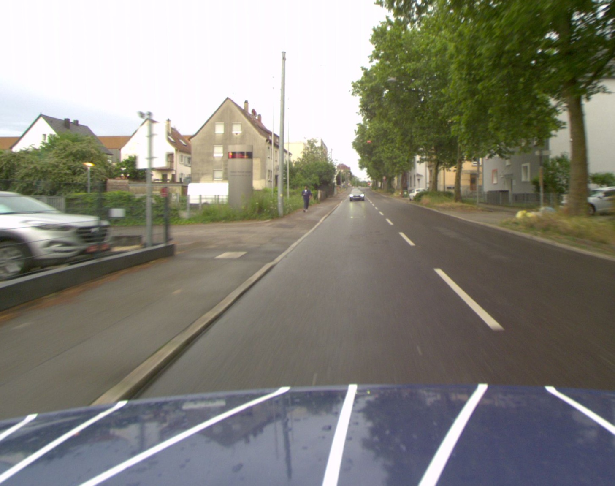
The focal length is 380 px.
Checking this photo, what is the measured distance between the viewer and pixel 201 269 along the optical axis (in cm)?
846

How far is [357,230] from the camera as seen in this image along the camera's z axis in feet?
50.6

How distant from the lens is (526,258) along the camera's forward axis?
8355 mm

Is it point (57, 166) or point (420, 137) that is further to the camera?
point (57, 166)

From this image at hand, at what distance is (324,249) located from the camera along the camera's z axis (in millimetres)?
11033

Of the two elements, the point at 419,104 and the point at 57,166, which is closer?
the point at 419,104

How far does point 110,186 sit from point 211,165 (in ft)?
34.5

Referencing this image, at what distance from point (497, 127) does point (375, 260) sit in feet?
28.6

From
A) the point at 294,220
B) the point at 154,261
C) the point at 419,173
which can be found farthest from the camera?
the point at 419,173

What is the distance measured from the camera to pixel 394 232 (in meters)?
13.9

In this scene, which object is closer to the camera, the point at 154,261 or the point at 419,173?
the point at 154,261

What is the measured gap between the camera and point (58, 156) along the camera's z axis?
46127 millimetres

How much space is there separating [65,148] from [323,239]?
43061 millimetres

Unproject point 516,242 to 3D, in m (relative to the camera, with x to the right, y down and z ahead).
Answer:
(6.04, -0.01, 10.53)

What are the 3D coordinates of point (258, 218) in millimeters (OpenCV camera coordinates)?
(-2290, -1269, 19518)

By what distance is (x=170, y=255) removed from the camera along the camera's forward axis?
9.26 metres

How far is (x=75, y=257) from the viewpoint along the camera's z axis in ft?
23.7

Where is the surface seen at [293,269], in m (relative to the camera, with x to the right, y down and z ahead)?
(-0.26, 0.54, 8.54)

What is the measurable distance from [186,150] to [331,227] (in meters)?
50.2

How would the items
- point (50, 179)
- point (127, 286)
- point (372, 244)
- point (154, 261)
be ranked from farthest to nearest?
point (50, 179) → point (372, 244) → point (154, 261) → point (127, 286)

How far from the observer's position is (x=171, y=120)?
60578 millimetres

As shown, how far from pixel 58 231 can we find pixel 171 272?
1.97 m

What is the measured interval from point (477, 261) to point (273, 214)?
12985mm
